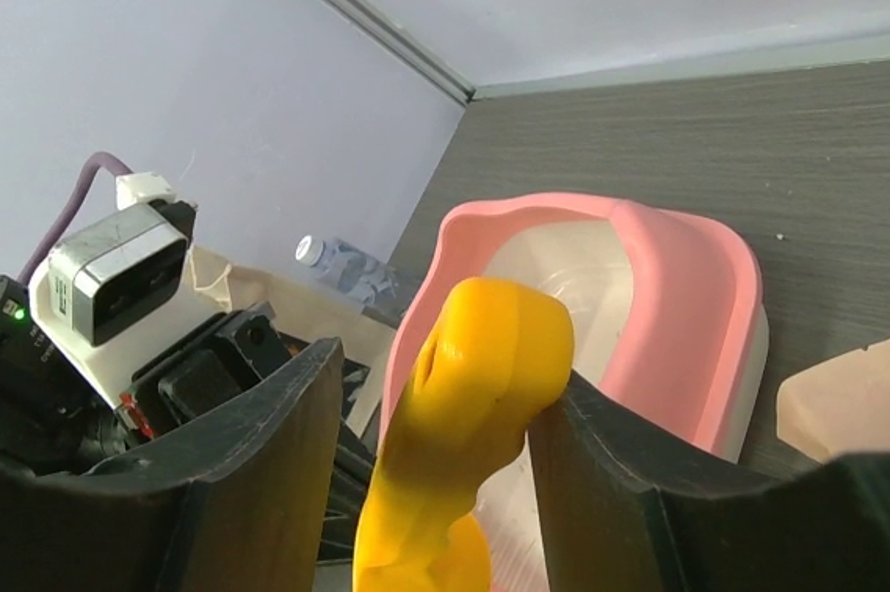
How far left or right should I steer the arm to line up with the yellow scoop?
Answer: It's 0.012 meters right.
